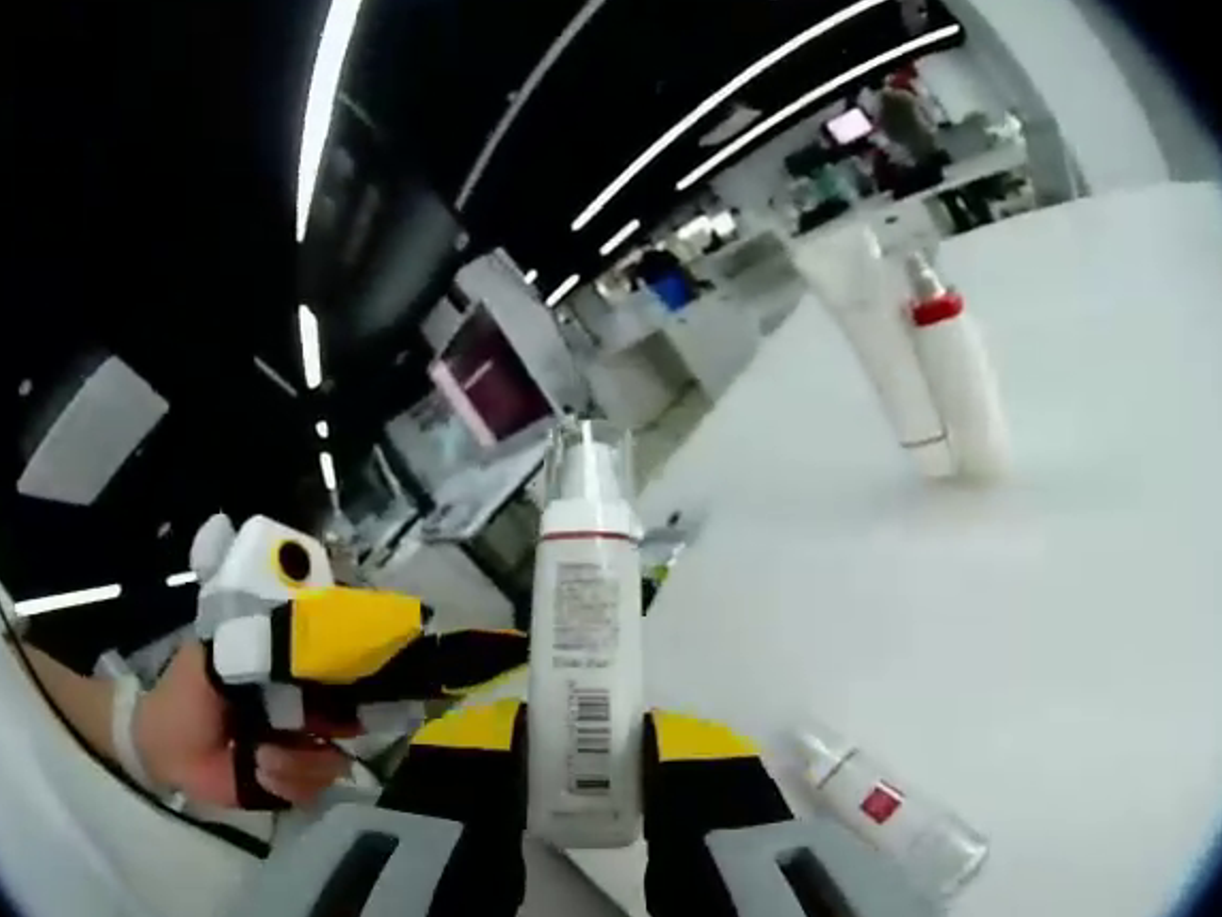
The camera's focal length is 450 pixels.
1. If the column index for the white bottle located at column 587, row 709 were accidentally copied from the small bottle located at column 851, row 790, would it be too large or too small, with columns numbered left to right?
too large
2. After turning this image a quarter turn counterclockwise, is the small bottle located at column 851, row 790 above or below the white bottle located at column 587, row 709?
above
